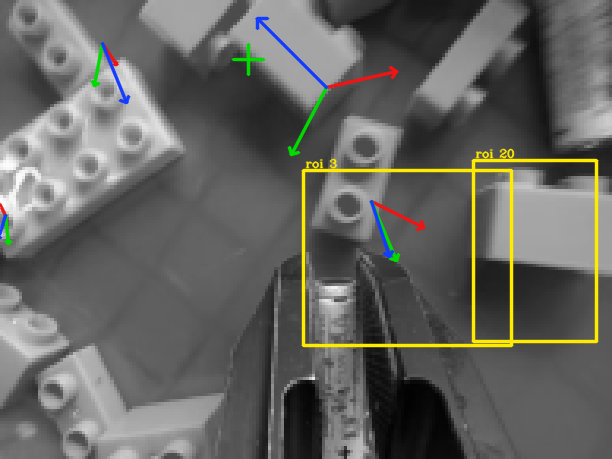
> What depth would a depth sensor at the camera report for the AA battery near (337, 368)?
0.091m, roughly.
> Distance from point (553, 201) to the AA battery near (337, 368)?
Roughly 0.067m.
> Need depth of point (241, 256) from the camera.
0.119m or so.
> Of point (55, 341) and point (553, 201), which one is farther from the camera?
Point (55, 341) sits farther back.
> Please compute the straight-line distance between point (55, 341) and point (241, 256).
Roughly 0.067m.
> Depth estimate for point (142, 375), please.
Its depth is about 0.125m.
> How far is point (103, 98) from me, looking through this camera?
0.113m or so.
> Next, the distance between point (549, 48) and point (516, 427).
Around 0.108m, point to point.
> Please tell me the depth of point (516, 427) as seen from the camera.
Around 0.110m.
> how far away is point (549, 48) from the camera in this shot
It's about 0.101m away.
